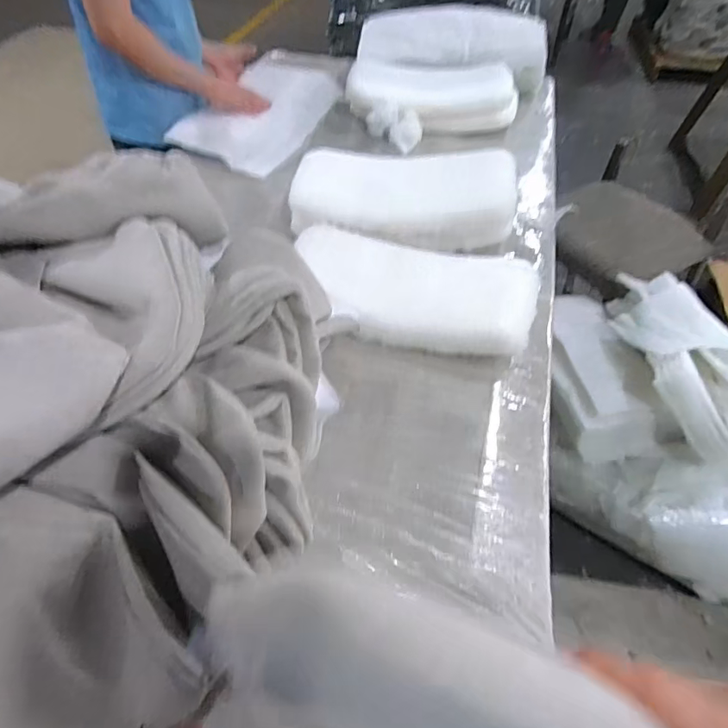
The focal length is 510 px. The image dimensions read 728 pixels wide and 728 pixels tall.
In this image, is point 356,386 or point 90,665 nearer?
point 90,665

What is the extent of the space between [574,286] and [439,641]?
176.2cm

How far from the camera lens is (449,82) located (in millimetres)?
1330

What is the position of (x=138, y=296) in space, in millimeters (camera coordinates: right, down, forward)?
(-187, -56, 420)

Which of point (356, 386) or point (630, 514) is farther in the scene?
point (630, 514)

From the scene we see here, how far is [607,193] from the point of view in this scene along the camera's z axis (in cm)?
165.1

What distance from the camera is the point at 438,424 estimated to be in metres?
0.789

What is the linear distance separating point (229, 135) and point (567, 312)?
1039 mm

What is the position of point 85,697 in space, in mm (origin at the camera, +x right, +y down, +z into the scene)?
(-268, 322, 488)

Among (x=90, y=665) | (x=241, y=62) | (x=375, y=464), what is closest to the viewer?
(x=90, y=665)

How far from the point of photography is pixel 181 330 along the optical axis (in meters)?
0.427

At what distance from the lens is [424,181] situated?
3.383 feet

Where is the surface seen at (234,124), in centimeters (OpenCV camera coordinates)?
(-34.5, -63.6, 134.7)

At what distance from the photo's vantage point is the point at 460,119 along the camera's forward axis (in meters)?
1.321

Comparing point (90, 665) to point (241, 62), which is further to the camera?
point (241, 62)

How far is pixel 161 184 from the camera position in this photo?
1.763ft

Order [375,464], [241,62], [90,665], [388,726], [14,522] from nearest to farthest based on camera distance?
[14,522] → [90,665] → [388,726] → [375,464] → [241,62]

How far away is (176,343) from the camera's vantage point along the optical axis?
42.2 centimetres

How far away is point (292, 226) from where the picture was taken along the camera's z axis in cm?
107.6

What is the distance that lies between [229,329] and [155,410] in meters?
0.103

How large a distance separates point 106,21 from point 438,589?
127.8cm

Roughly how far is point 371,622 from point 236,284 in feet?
1.391

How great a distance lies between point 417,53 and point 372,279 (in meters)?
0.984
